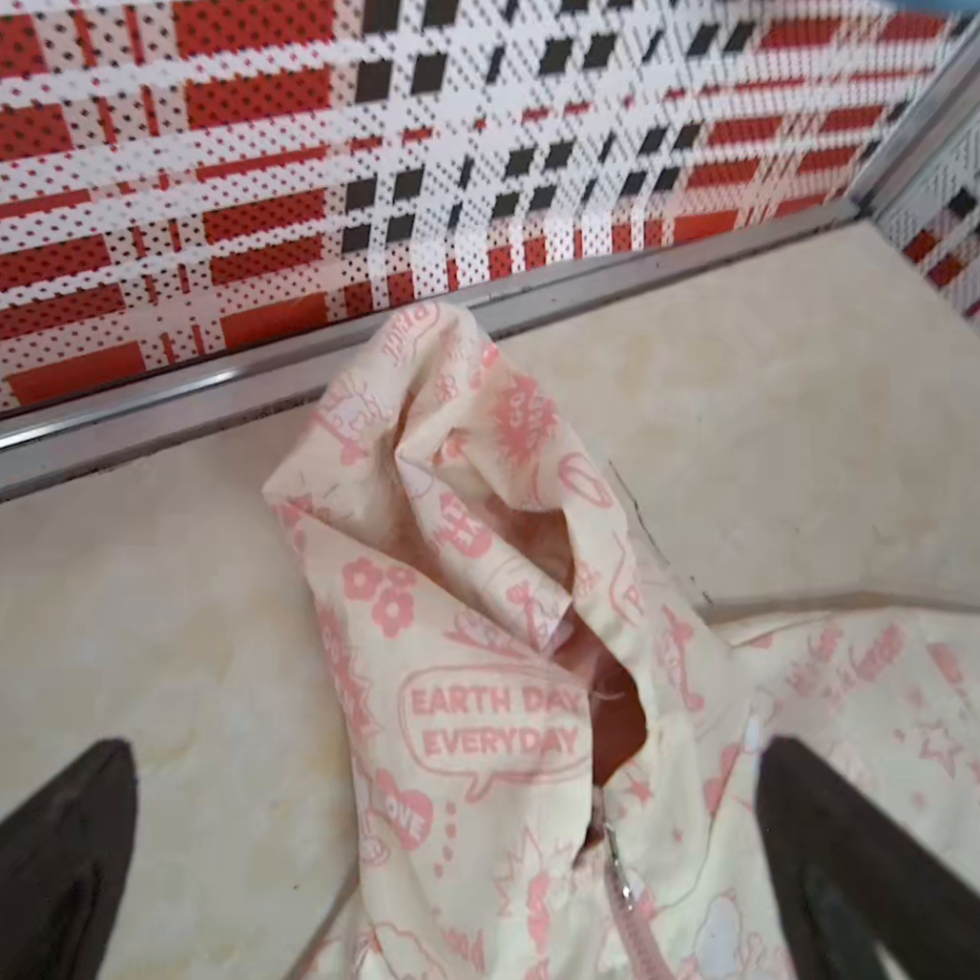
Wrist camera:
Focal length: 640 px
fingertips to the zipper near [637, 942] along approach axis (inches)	3.1
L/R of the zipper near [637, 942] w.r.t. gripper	right
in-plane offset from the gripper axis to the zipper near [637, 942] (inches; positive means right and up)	(3.1, -8.3)
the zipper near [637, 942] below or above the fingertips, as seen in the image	below
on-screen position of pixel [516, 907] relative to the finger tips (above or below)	below
